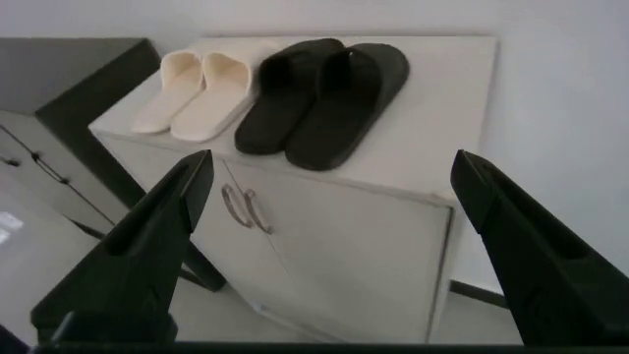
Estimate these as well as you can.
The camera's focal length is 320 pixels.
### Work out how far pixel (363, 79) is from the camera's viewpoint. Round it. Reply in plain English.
Looking through the camera, pixel (363, 79) is about 37 cm away.

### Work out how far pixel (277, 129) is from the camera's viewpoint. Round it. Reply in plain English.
Looking through the camera, pixel (277, 129) is about 37 cm away.

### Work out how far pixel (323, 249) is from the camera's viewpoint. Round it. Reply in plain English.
Looking through the camera, pixel (323, 249) is about 46 cm away.

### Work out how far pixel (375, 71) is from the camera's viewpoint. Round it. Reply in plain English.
Looking through the camera, pixel (375, 71) is about 36 cm away.

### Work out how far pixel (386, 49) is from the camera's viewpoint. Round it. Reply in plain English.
Looking through the camera, pixel (386, 49) is about 40 cm away.

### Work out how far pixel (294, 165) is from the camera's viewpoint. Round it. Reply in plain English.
Looking through the camera, pixel (294, 165) is about 36 cm away.

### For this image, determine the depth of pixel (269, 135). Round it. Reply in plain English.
Seen from the camera, pixel (269, 135) lies at a depth of 37 cm.

